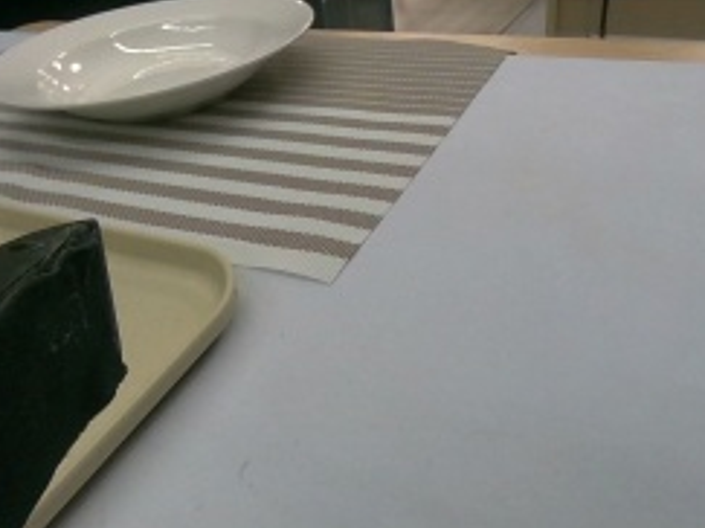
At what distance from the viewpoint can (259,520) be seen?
6.53 inches

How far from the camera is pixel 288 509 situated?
0.17 metres

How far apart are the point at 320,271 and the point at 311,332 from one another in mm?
34

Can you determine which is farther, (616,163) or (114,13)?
(114,13)

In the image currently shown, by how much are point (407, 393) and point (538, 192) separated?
125 millimetres

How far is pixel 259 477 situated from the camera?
0.18 meters

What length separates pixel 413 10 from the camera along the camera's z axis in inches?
115.90

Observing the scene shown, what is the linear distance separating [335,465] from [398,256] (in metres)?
0.10

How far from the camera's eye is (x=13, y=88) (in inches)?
15.35

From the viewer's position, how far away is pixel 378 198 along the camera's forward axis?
0.29 metres

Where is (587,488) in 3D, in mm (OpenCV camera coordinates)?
(60, 57, 158)

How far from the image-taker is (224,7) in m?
0.48

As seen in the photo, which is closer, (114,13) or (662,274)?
(662,274)

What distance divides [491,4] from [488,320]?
3001mm

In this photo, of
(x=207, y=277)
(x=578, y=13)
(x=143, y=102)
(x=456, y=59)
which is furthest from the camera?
(x=578, y=13)

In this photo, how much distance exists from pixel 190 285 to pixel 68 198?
0.12 m

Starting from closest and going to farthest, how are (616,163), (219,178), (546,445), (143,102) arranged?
(546,445), (616,163), (219,178), (143,102)

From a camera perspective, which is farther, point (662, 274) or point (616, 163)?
point (616, 163)

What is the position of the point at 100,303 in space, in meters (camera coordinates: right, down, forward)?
(-0.033, 0.005, 0.085)

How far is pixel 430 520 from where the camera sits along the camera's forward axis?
158mm

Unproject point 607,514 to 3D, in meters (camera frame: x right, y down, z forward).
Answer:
(0.062, 0.061, 0.151)

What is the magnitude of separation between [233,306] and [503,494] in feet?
0.36

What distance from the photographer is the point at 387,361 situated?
0.20 m
